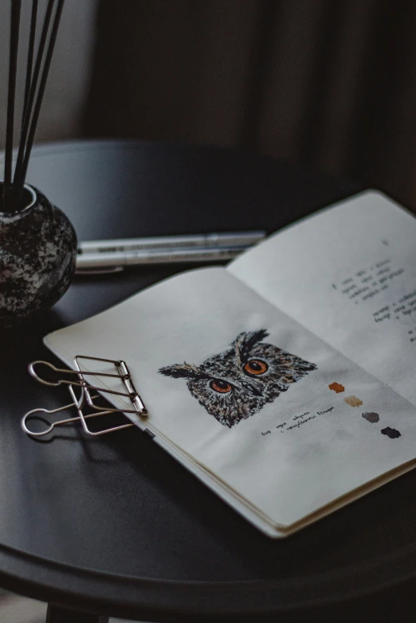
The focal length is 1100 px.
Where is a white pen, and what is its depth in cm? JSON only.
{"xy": [172, 242], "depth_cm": 71.1}
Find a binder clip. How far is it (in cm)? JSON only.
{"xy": [85, 396], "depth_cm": 58.0}
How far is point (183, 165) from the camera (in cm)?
82.2
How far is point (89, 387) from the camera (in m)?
0.573
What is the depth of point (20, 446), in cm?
55.7
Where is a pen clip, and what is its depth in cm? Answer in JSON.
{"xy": [100, 270], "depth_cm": 68.6}
